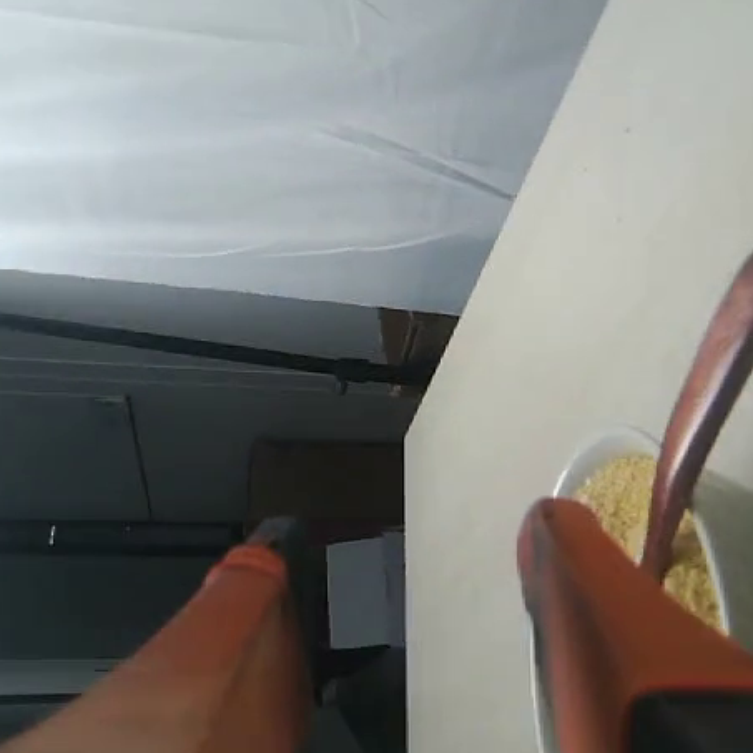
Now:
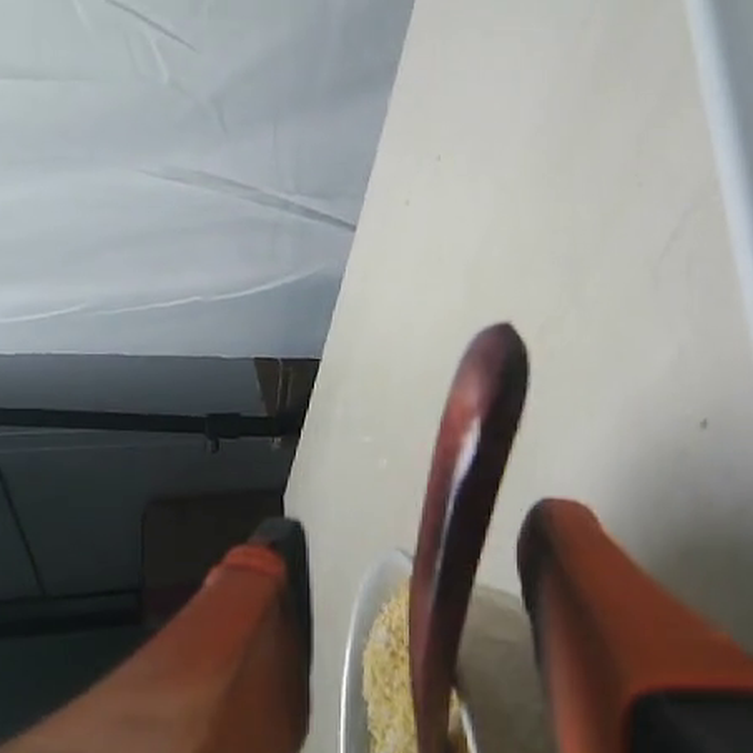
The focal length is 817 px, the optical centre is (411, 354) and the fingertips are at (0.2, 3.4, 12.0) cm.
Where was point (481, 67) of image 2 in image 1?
[685, 52]
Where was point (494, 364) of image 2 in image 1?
out of view
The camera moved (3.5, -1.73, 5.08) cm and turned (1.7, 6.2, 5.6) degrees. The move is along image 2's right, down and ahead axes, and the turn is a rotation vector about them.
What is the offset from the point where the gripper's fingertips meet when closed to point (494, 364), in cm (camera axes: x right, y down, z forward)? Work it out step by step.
Match in image 1: out of view, so can't triangulate
Depth ≈ 10.3 cm
Right of the camera = (x − centre x) × depth ÷ focal length = (494 − 411) × 10.3 ÷ 817 = 1.0 cm
Down from the camera = (y − centre y) × depth ÷ focal length = (364 − 354) × 10.3 ÷ 817 = 0.1 cm
Offset = (right, down, depth) − fingertips = (1.0, 0.1, 10.3) − (0.2, 3.4, 12.0) = (0.8, -3.3, -1.7) cm
Between the fingers? no
